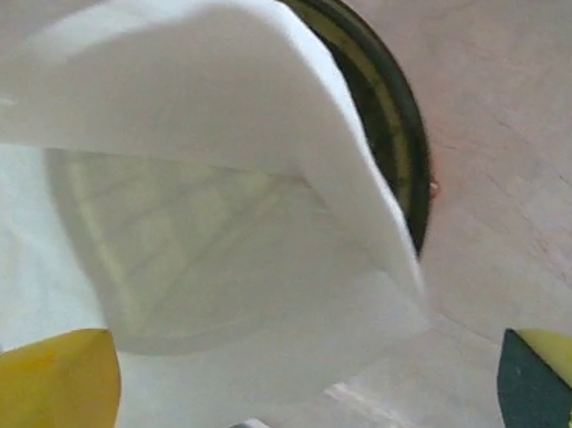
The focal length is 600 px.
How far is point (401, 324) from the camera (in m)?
0.14
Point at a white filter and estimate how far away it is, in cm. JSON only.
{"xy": [162, 181], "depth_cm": 16.4}
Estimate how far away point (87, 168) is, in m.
0.16
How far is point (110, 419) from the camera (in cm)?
9.1
